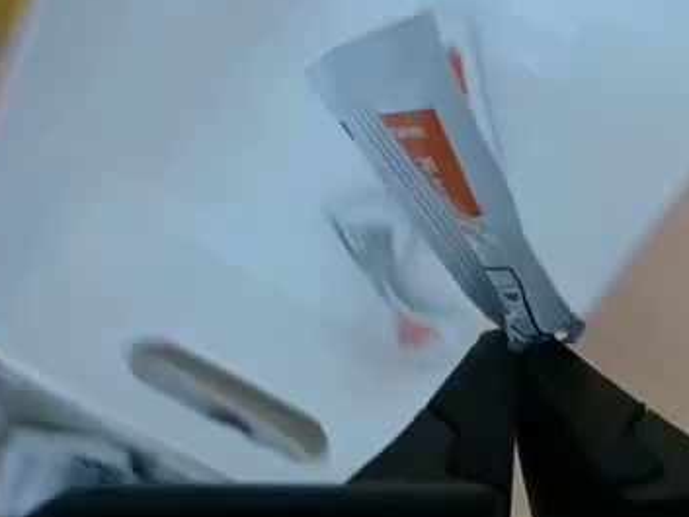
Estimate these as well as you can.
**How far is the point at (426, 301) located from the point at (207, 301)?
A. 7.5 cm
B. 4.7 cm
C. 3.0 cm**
A.

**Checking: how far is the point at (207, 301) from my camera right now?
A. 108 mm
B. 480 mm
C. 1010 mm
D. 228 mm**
D.

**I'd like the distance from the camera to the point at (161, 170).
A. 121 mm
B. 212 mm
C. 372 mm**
B.

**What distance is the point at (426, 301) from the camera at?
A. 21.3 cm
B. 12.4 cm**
A.

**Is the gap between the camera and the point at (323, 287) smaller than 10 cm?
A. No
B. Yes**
A.

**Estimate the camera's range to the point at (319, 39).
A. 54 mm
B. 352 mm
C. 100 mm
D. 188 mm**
D.

